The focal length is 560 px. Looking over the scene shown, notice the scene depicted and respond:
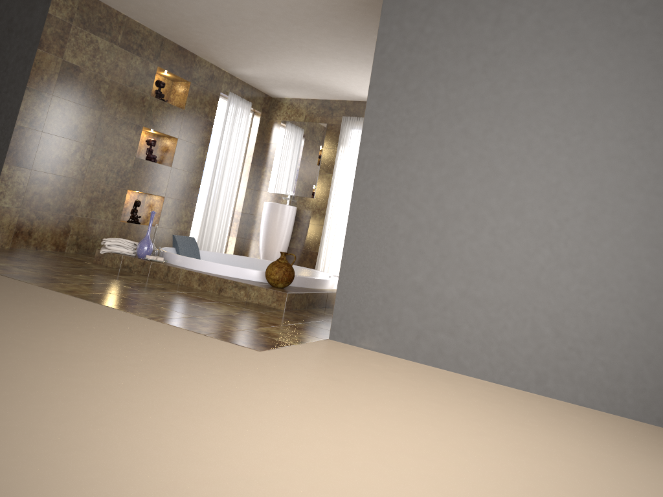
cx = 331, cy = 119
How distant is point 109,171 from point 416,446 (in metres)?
4.98

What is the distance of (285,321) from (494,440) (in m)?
1.89

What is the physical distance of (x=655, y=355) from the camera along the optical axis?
2512mm

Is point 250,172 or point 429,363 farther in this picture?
point 250,172

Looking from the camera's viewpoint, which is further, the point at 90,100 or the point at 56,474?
the point at 90,100

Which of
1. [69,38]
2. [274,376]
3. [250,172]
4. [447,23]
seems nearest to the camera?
[274,376]

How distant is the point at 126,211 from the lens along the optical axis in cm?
650

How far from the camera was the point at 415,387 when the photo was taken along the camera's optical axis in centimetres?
239

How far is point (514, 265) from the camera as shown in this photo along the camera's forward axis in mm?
2865

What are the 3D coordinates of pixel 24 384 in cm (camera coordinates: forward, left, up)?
(162, 89, -77)

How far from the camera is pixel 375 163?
335 centimetres

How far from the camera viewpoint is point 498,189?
118 inches

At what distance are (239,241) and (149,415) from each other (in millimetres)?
6559

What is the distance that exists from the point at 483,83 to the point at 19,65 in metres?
4.24

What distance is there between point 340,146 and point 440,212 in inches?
185

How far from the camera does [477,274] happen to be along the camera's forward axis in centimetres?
293

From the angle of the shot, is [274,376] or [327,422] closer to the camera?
[327,422]

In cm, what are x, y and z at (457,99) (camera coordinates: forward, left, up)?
(323, -73, 11)

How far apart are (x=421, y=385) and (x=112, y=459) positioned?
5.11 ft

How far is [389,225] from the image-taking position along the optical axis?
3.21 meters

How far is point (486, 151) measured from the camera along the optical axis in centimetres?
308

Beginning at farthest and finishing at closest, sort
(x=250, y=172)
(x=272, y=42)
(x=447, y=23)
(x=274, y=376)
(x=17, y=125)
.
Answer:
(x=250, y=172) > (x=272, y=42) > (x=17, y=125) > (x=447, y=23) > (x=274, y=376)

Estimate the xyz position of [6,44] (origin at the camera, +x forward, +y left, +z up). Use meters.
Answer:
(5.33, 3.09, 0.72)
